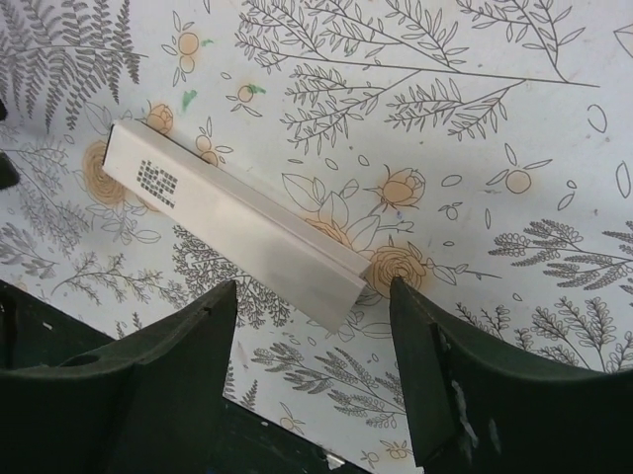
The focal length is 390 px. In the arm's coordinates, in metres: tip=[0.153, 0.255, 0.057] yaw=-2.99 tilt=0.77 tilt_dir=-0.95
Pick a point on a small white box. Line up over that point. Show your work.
Small white box: pixel (304, 266)
Going straight down, the gripper lands at: (330, 279)
Error right in the picture ≈ -0.012 m
Error up in the picture ≈ 0.004 m
Picture right, in the arm's axes = (cos(yaw), sin(yaw)) = (cos(-2.99), sin(-2.99)) = (-0.989, -0.151)
Picture up, in the arm's axes = (-sin(yaw), cos(yaw)) = (0.151, -0.989)
Move = error right × picture right + error up × picture up = -0.012 × (-0.989, -0.151) + 0.004 × (0.151, -0.989) = (0.012, -0.002) m
New position = tip + move = (0.153, 0.255) + (0.012, -0.002) = (0.165, 0.253) m
Distance to move = √(0.012² + (-0.002)²) = 0.012 m
Lined up before the move (within 0.02 m)? 0.012 < 0.02, so yes
